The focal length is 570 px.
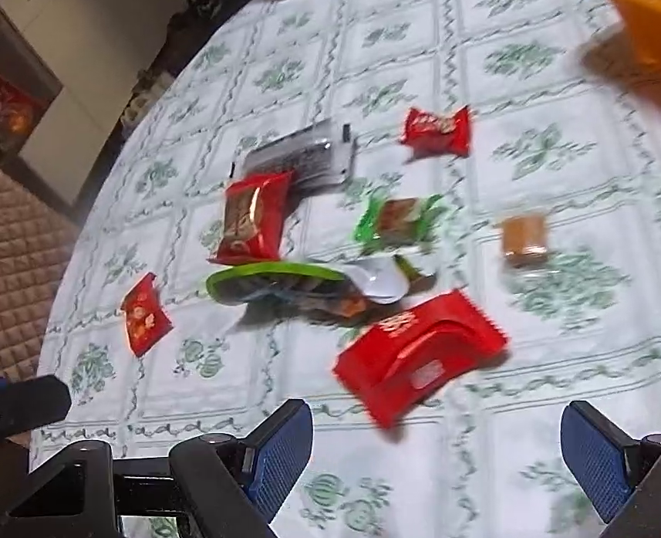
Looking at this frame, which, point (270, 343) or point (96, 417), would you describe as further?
point (96, 417)

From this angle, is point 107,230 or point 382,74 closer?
point 382,74

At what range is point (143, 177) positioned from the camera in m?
0.486

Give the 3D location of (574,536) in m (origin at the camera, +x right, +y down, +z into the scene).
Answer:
(0.084, 0.097, 0.178)

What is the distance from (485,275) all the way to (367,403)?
0.265ft

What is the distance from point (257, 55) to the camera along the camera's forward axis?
1.716 feet

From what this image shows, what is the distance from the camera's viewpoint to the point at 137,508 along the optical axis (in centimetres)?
8.8

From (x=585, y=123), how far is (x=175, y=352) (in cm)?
26.9

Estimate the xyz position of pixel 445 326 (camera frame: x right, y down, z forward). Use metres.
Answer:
(0.047, 0.023, 0.232)

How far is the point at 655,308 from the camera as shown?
0.209m

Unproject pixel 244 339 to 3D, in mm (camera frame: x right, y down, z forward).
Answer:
(-48, 38, 315)

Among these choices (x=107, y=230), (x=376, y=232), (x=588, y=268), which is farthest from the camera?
(x=107, y=230)

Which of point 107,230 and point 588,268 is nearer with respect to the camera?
point 588,268

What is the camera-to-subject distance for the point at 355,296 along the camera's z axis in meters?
0.267

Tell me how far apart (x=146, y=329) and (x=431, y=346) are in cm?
19.8

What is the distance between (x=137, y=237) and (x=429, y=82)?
9.69 inches

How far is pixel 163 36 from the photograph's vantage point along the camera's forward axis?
2.735m

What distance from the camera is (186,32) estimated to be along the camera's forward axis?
2731mm

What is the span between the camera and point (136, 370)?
1.141 feet

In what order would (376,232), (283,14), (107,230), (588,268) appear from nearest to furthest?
(588,268), (376,232), (107,230), (283,14)

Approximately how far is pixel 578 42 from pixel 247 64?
1.026 ft

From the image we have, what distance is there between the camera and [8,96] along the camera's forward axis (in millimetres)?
1977

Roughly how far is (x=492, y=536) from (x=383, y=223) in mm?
162
